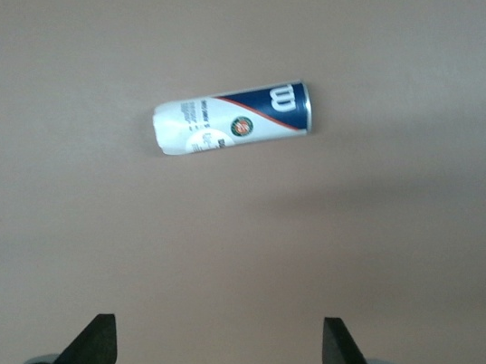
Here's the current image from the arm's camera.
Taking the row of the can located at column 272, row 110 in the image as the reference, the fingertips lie below it.
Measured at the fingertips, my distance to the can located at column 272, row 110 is 35.7 cm.
